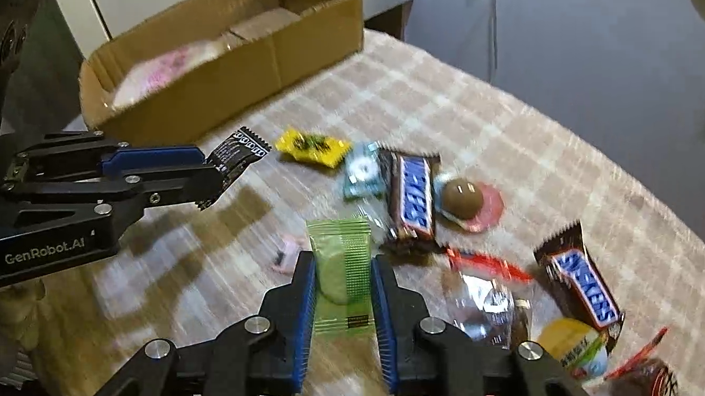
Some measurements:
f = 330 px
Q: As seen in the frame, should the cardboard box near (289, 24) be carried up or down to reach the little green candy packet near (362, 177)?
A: Down
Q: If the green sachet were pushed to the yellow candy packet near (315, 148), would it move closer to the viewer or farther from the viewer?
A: Farther
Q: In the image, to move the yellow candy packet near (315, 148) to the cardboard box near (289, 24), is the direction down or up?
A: Up
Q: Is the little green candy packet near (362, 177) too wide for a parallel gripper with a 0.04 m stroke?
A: No
